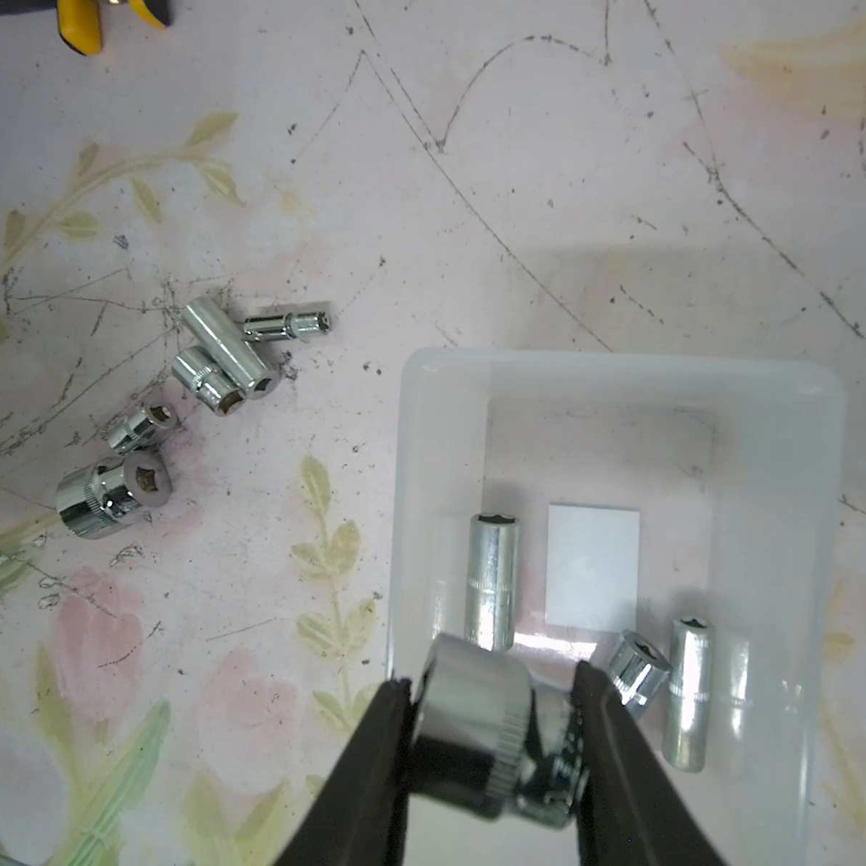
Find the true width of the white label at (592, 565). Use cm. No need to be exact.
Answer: 4
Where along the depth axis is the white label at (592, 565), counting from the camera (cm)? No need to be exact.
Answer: 19
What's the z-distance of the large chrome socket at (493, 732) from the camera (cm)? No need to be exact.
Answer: 8
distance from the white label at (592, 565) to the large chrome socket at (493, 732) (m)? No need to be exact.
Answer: 0.12
